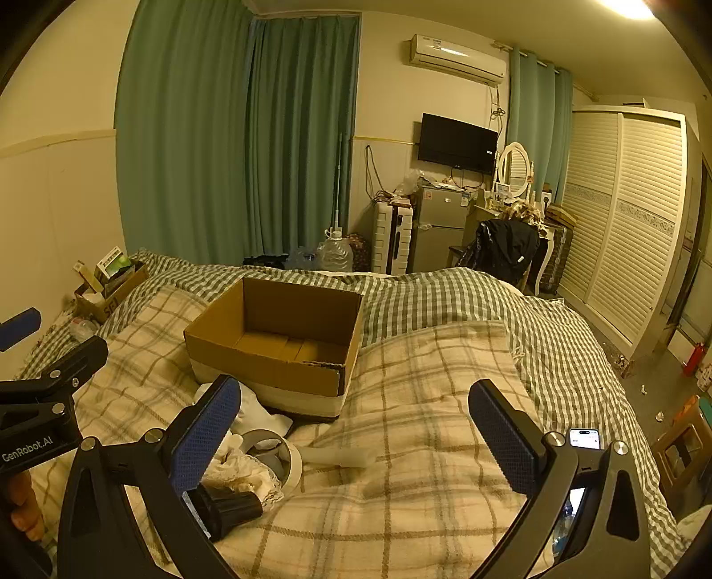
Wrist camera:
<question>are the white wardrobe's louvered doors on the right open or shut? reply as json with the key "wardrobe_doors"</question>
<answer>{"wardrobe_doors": "shut"}</answer>
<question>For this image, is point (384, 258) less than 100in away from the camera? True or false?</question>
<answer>True.</answer>
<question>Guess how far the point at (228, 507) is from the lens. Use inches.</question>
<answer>5.9in.</answer>
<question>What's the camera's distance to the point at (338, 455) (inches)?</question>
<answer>9.6in.</answer>
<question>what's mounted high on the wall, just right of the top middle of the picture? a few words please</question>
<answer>a white air conditioner</answer>
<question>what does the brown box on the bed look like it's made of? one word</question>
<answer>cardboard</answer>
